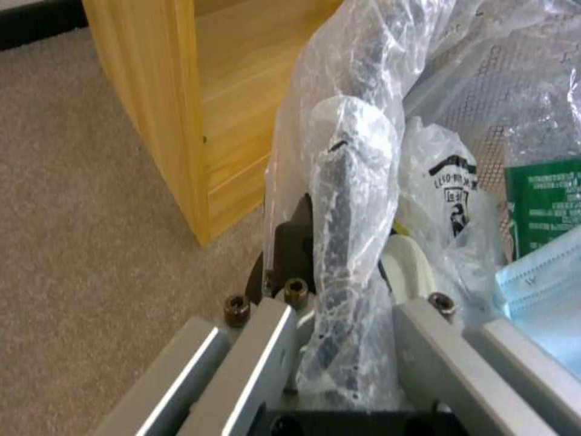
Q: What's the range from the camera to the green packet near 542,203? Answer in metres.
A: around 0.149 metres
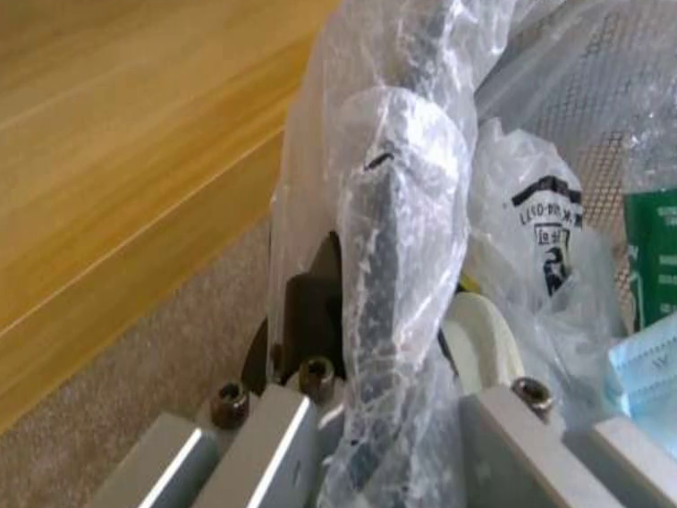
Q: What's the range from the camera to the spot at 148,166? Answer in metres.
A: around 0.346 metres
